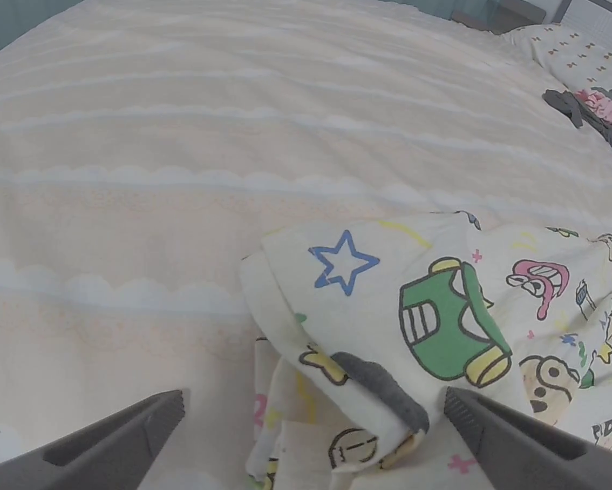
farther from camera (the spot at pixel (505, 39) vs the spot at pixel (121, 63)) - The spot at pixel (505, 39)
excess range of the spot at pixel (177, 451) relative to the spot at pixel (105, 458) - 34 millimetres
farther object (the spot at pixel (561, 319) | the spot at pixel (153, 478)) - The spot at pixel (561, 319)
